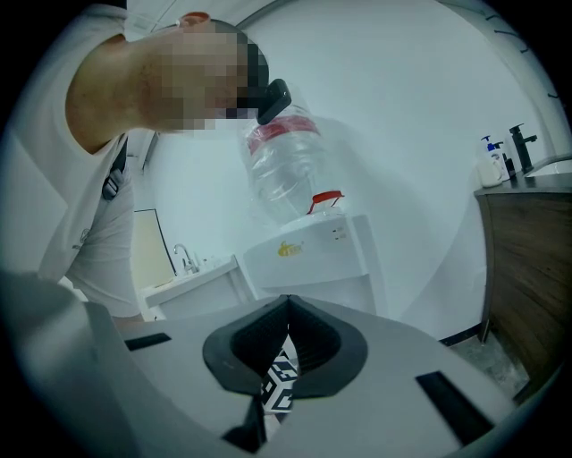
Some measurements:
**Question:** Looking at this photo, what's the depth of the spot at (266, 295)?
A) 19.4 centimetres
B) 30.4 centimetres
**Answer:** B) 30.4 centimetres

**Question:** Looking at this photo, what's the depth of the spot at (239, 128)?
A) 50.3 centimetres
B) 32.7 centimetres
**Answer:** B) 32.7 centimetres

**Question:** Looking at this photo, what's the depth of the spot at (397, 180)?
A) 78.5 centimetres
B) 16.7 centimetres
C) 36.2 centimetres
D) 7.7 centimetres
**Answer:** C) 36.2 centimetres

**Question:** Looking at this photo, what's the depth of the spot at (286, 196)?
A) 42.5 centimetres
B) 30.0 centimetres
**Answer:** B) 30.0 centimetres

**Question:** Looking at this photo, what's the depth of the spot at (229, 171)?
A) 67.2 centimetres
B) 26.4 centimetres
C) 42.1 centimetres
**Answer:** A) 67.2 centimetres

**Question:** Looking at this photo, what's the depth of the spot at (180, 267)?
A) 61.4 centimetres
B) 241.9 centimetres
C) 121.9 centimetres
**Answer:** C) 121.9 centimetres

